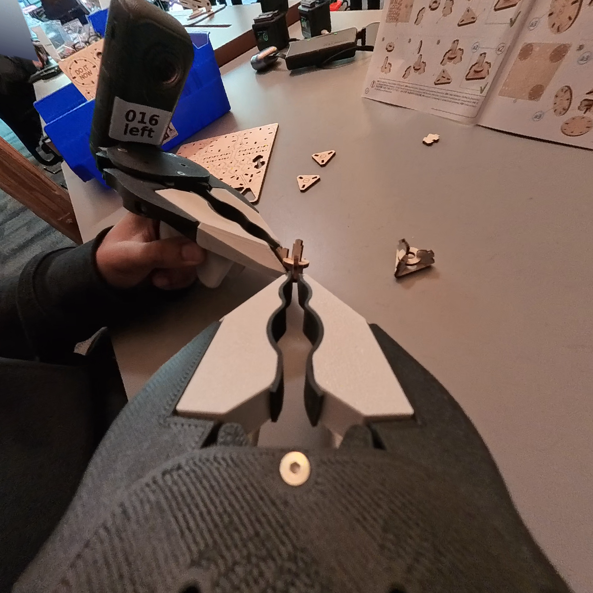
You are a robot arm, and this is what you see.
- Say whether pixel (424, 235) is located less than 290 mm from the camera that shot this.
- yes
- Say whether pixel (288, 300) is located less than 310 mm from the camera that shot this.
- yes
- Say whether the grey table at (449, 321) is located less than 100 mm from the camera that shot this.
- no
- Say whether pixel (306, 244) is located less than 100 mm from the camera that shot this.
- no
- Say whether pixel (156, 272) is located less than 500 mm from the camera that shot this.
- yes
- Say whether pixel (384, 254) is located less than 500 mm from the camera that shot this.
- yes
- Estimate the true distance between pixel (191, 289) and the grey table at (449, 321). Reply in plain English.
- 231 mm or so.
